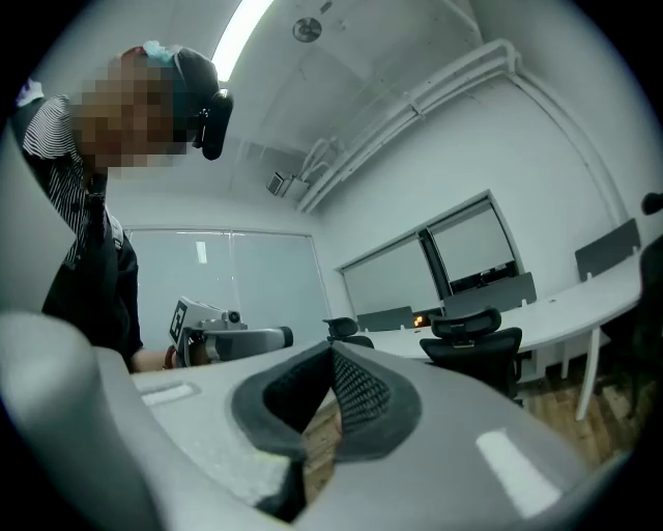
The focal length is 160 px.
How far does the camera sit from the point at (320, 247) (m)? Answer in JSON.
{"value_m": 2.496}

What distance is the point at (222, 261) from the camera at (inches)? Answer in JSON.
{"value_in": 60.7}

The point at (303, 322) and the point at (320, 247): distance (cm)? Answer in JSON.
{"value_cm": 118.5}

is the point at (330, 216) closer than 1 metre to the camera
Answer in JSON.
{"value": false}

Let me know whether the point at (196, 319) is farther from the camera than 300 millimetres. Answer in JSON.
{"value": false}

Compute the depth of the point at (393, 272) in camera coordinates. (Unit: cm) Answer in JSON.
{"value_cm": 189.2}

